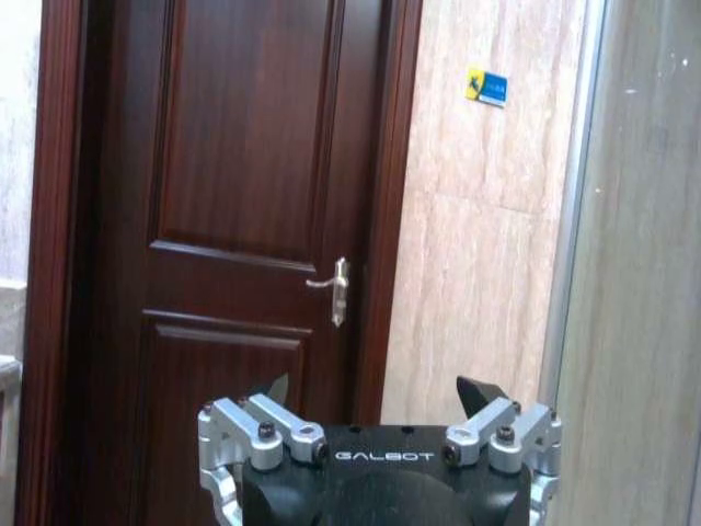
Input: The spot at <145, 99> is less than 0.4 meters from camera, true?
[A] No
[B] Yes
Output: A
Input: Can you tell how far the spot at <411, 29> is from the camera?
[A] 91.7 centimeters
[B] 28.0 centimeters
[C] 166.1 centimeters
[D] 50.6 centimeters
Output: A
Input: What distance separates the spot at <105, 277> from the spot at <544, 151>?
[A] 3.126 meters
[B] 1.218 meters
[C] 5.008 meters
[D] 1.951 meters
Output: B
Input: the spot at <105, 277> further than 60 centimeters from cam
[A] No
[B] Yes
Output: B
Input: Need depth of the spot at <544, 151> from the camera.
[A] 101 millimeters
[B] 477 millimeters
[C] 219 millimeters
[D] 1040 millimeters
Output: D
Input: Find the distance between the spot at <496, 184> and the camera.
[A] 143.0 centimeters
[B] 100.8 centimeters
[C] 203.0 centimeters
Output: B
